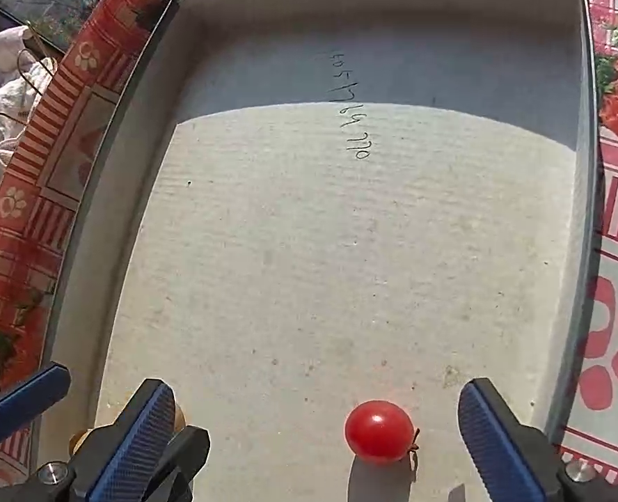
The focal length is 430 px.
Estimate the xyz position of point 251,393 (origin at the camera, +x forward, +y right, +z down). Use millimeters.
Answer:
(164, -23, 57)

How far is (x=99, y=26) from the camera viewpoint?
0.206 meters

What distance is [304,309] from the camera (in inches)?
6.43

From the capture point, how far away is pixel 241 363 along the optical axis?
0.554 ft

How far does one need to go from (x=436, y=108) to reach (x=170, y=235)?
13.5 cm

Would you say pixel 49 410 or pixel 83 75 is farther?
pixel 83 75

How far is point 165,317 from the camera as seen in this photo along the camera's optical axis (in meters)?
0.192

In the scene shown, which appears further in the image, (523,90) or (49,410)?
(49,410)

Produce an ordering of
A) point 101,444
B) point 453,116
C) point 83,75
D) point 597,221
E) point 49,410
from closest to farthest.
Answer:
point 101,444
point 597,221
point 453,116
point 49,410
point 83,75

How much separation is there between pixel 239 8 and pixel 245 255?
0.449 feet

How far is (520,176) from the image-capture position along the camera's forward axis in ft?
0.464

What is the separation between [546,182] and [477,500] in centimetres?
11.5

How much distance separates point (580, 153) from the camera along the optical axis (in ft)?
0.424

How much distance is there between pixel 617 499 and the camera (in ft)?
0.185

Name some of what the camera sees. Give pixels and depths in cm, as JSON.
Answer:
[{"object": "red cherry tomato", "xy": [380, 431], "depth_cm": 12.4}]

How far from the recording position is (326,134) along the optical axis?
178 mm

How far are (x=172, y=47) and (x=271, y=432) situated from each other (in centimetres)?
20.7

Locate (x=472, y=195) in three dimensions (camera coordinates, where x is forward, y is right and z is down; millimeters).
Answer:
(147, 59, -21)
